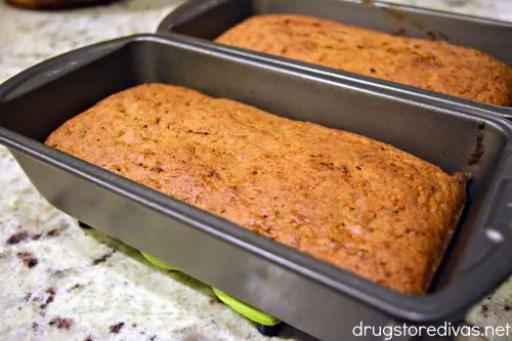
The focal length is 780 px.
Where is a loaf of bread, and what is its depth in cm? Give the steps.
Position in the image: (280, 179)
Edge pixels: (68, 121), (452, 231)
Size in pixels = √((452 - 68)² + (231 - 121)²) = 399 px
Real size ≈ 19.0 cm
Distance from the camera = focal length · real size / size in pixels = 780 · 19.0 / 399 = 37.1 cm
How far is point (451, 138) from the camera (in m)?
0.384
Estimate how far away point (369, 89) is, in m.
0.401
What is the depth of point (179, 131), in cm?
40.3
